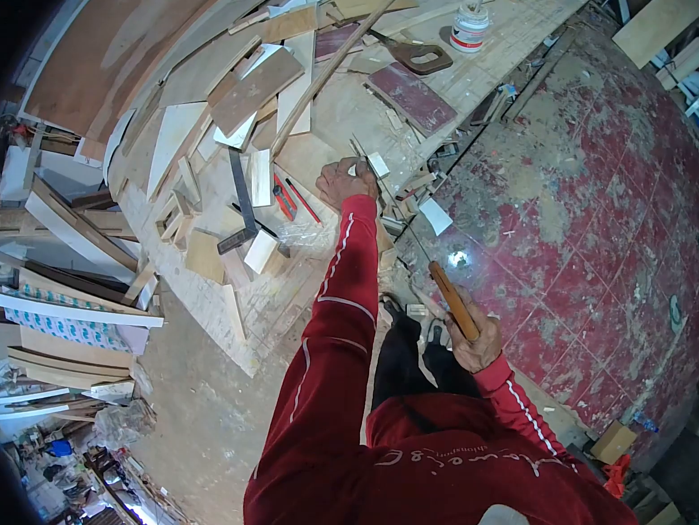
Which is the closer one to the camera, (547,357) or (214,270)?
(214,270)

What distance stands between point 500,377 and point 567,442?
63.18 inches

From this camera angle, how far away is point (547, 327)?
0.999 meters

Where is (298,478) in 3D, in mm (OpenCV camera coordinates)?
(-48, 170, 168)

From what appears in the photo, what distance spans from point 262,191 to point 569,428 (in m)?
1.910

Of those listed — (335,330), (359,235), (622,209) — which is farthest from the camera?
(622,209)

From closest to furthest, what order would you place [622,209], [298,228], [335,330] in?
1. [335,330]
2. [298,228]
3. [622,209]

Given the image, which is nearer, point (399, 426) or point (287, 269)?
point (399, 426)

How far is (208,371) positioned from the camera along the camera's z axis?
1.557 meters

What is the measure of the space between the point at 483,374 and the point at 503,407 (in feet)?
0.209

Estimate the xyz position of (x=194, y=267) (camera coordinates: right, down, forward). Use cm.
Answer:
(-42.0, 0.9, 65.9)

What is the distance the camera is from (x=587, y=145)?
2.961 feet

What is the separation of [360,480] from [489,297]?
1.072 metres

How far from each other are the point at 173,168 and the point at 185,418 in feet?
6.328

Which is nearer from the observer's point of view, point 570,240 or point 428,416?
point 428,416

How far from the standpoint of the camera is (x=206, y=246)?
64.0cm

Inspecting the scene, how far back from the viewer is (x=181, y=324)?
1.609 metres

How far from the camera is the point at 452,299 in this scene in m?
0.379

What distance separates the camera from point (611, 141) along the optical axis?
0.869m

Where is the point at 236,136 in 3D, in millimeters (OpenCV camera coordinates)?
(-272, -291, 560)

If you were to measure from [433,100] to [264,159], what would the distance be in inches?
15.25

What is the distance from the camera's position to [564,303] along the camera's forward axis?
38.33 inches

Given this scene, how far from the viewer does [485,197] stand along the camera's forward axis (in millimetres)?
1051
